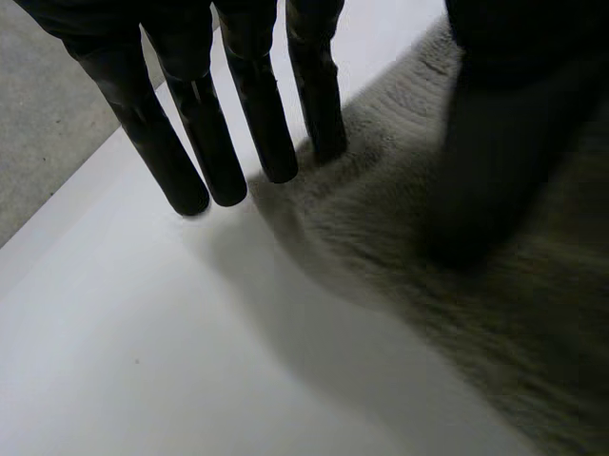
[request] Given the spot at 21,209 and the spot at 28,250, return the one farther from the camera.
[reply] the spot at 21,209
[request] Given the spot at 7,168 and the spot at 37,256, return the one farther from the camera.
[reply] the spot at 7,168
[request] Given the spot at 5,274 and the spot at 3,251, return the one farther from the camera.
[reply] the spot at 3,251
[request] Give me the range from the camera to the spot at 26,60. I need it in m.
[reply] 0.404 metres
[request] What distance separates the spot at 26,60 from the spot at 28,250 (m)?
[reply] 0.212 metres
[request] What is the direct line distance between the spot at 7,168 and the spot at 37,256 (m)?
[reply] 0.153 metres
